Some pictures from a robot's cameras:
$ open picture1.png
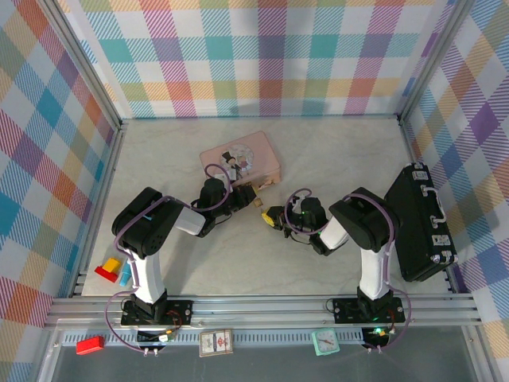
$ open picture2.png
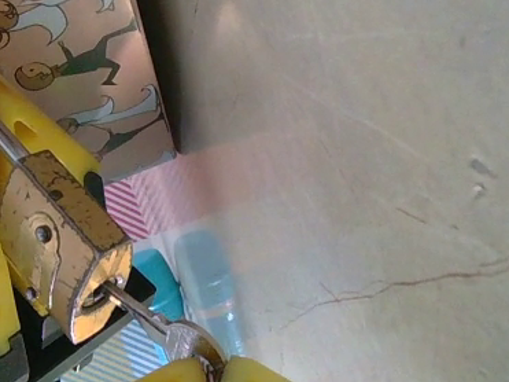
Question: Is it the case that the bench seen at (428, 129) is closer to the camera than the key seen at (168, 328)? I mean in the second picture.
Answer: yes

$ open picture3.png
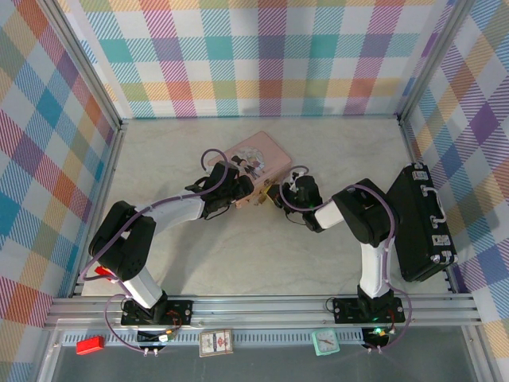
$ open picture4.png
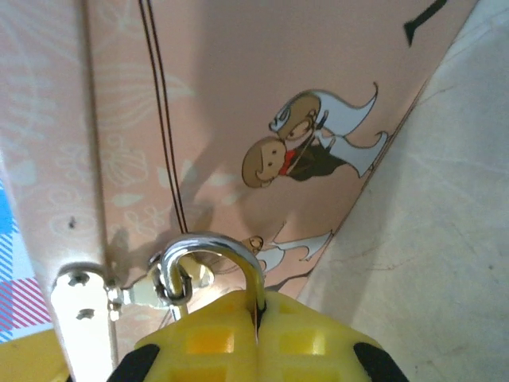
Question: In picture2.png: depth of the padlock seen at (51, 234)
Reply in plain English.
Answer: Roughly 10.3 centimeters.

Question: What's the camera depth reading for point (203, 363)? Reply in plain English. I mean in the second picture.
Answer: 8.8 centimeters, roughly.

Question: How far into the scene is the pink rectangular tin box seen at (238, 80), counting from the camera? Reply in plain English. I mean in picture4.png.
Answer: 5.5 centimeters or so.

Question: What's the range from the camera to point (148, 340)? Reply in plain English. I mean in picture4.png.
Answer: About 6.5 centimeters from the camera.

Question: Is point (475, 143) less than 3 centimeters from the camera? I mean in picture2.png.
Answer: no

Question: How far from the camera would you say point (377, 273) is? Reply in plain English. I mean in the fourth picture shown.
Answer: The depth is 9.0 centimeters.

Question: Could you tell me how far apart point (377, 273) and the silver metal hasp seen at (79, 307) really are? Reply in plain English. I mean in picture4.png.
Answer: 8.0 centimeters

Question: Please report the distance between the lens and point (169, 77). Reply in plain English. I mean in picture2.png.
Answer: It's about 20.2 centimeters away.

